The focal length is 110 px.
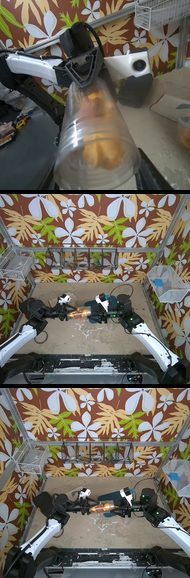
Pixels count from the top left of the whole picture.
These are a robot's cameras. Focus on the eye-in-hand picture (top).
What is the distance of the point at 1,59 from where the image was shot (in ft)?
1.10

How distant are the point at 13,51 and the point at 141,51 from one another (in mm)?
378

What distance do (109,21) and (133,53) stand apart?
0.50 meters

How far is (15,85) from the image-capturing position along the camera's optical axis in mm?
394

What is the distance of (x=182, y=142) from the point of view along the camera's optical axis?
0.37 meters

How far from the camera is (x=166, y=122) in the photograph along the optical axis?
17.79 inches

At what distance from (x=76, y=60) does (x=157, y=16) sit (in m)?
0.47

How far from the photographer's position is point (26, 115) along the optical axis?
85.2 cm

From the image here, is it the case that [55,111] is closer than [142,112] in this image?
Yes

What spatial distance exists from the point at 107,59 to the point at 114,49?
503 millimetres

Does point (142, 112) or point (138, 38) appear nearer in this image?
point (142, 112)

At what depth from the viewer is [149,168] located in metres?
0.07

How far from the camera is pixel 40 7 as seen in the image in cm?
51.9

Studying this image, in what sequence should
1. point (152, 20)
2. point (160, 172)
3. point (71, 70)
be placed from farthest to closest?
point (152, 20) > point (160, 172) > point (71, 70)

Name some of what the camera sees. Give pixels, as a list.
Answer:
- jar (97, 164)
- cookies (102, 153)

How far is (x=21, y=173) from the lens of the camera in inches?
19.45

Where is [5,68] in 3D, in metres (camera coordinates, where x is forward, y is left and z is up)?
(0.350, 0.292, 0.080)

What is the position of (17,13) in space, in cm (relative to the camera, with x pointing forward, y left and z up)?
(52.4, 38.1, 37.2)
